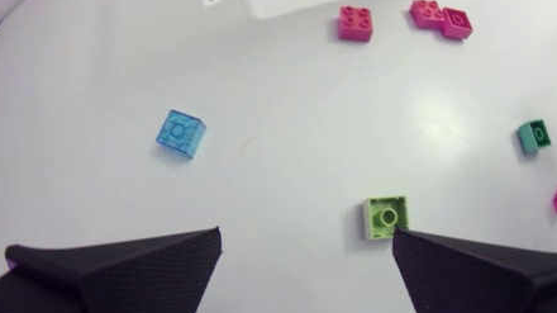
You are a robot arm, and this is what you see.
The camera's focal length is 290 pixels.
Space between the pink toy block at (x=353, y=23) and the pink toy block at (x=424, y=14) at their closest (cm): 5.9
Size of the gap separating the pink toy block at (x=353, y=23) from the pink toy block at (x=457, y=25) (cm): 9.1
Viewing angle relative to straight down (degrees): 16
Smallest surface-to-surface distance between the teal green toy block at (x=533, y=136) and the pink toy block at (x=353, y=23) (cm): 19.1
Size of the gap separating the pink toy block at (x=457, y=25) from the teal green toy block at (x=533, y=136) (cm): 12.0
